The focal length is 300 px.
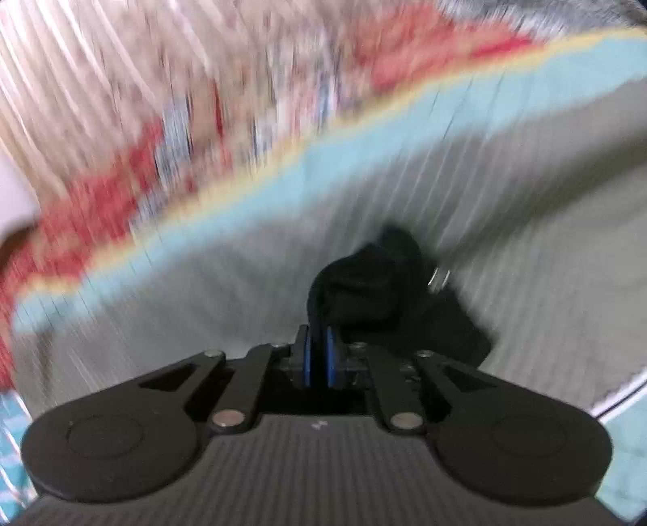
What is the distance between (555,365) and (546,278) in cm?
6.7

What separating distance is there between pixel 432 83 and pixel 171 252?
0.372 meters

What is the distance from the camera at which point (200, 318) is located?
34.1 centimetres

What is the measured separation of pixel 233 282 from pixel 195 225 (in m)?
0.086

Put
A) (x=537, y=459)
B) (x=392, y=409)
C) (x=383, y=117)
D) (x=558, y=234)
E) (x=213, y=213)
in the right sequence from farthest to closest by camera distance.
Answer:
(x=213, y=213) > (x=383, y=117) > (x=558, y=234) > (x=392, y=409) > (x=537, y=459)

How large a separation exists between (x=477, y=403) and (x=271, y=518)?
0.167ft

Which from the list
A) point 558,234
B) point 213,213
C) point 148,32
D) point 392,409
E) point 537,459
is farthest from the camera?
point 148,32

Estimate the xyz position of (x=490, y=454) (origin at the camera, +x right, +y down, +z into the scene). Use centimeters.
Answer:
(3.2, 3.5, 4.2)

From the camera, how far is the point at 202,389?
0.229 feet

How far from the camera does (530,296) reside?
0.179 metres

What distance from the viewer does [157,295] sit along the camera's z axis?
1.237 feet

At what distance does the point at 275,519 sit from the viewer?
1.28 inches

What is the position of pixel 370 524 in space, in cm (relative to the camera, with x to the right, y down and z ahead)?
(0.7, 3.7, 3.2)

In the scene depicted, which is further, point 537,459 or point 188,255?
point 188,255

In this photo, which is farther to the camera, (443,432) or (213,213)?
(213,213)

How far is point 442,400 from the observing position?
6.4cm

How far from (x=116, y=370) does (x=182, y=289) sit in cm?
20.7

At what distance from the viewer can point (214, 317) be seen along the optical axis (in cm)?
33.3

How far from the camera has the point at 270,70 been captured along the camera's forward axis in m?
0.580

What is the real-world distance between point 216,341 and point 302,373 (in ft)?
0.855

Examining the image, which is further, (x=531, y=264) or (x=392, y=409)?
(x=531, y=264)

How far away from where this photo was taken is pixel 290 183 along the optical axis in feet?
0.966

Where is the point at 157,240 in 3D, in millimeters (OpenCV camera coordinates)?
(-225, -35, 376)
